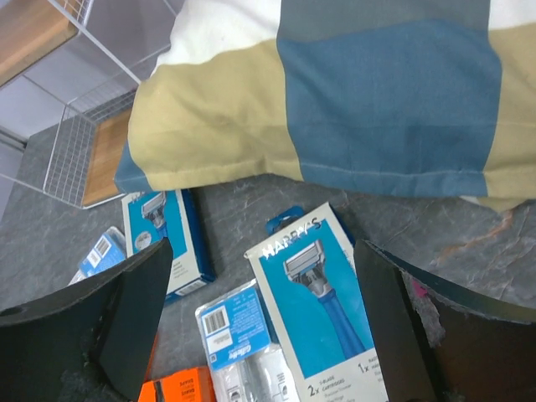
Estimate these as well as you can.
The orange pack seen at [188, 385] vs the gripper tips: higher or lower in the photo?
lower

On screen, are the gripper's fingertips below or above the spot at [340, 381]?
above

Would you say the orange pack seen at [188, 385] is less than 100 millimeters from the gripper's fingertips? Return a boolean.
false

